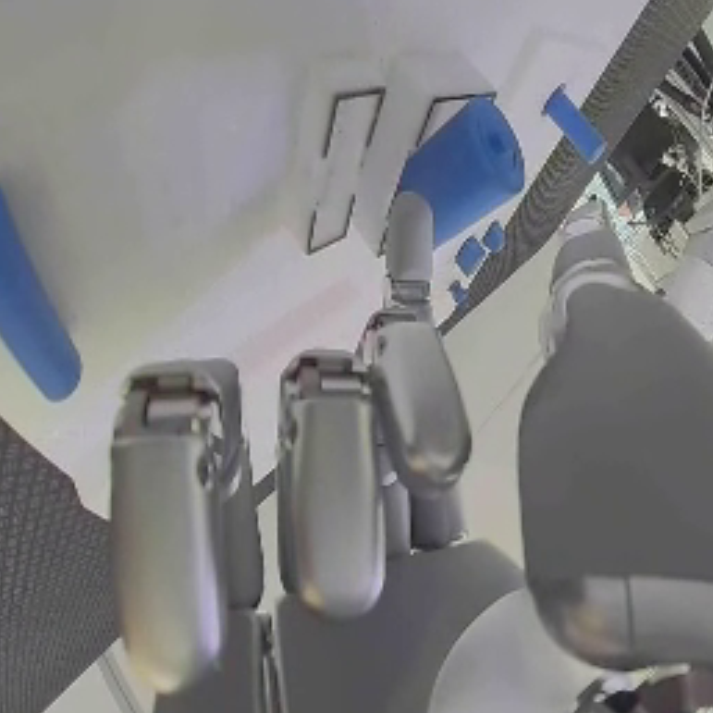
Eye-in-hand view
Can you tell how far the spot at (314, 292) is from the camera?
0.188 m
Can you tell how far the spot at (484, 237) is from the camera?
0.307 m
Can you tell how far the spot at (176, 234) is from the camera?
0.105 m
Can you tell how far the spot at (312, 295) is from the camera?
0.187 m
Can you tell how far the spot at (439, 43) is from the camera?
0.112 m
Can you tell how far the spot at (653, 212) is from the camera?
1.310 m
What depth does the camera see the spot at (356, 12) at?
0.087 m
